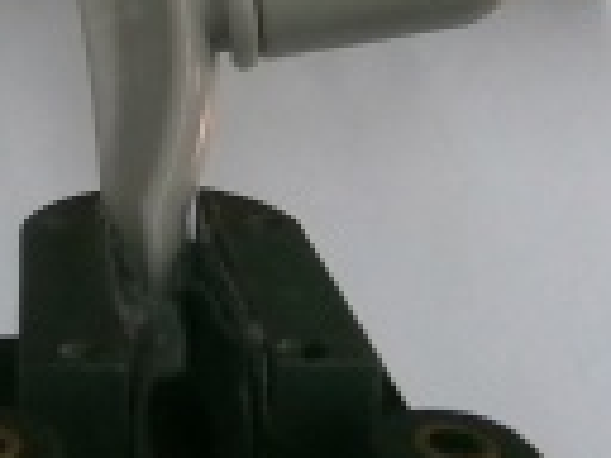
Range to the spot at pixel 522,231?
1. 14.6 inches
2. 7.4 inches
1
Range to the spot at pixel 584,188?
1. 15.7 inches
2. 8.3 inches
1
Range to the spot at pixel 427,78?
1. 7.3 inches
2. 14.8 inches
3. 10.4 inches
2
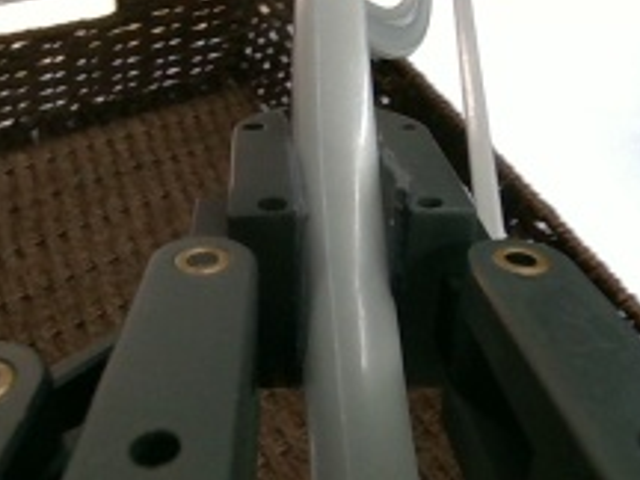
Range to the spot at pixel 111,395?
1. 10.4 inches
2. 4.9 inches
3. 2.3 inches
3
Range to the spot at pixel 57,282?
1. 12.5 inches
2. 2.8 inches
3. 5.9 inches
4. 1.3 inches
1
Range to the spot at pixel 600,10?
1. 5.6 inches
2. 11.7 inches
3. 24.6 inches
3
